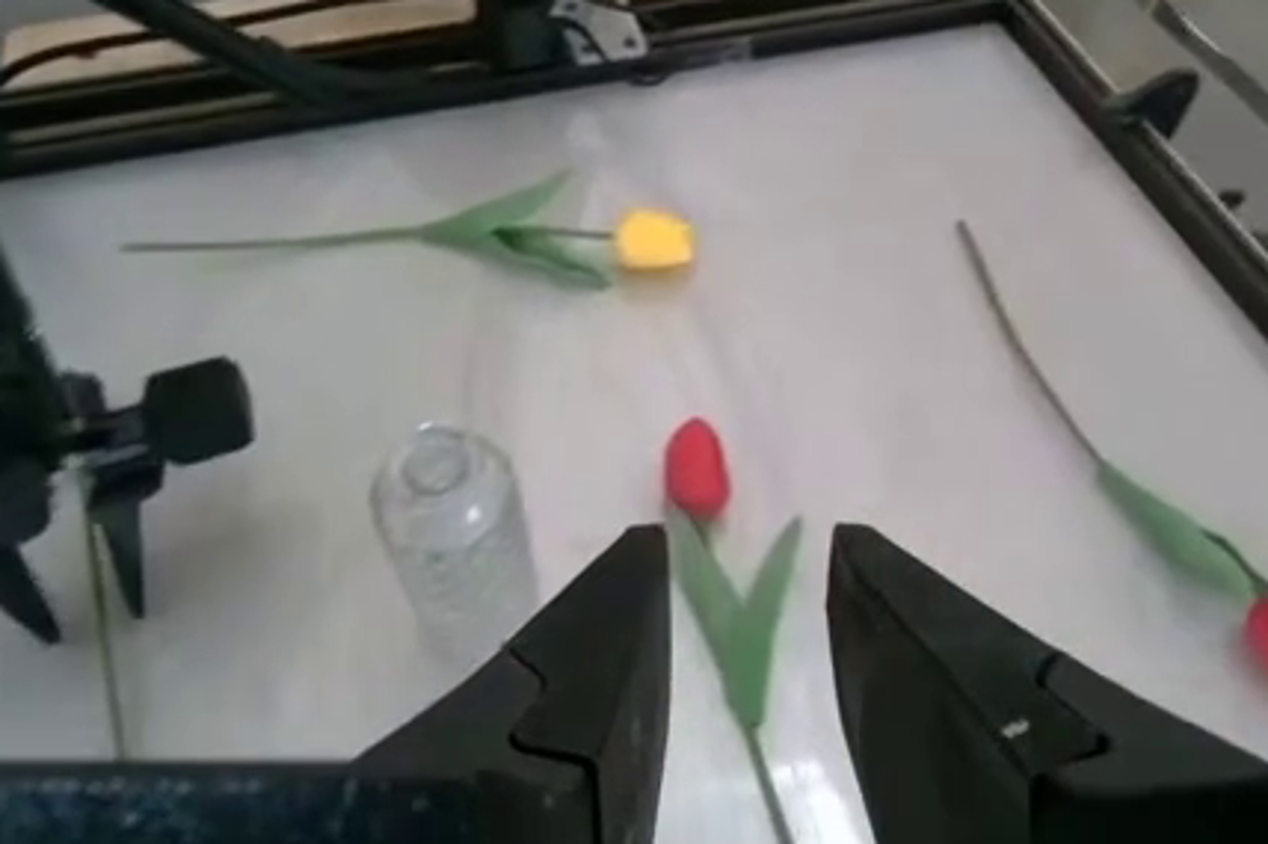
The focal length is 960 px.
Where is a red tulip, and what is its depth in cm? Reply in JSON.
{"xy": [697, 472], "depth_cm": 45.7}
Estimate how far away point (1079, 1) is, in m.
2.401
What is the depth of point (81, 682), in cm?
41.7
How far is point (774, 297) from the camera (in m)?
0.560
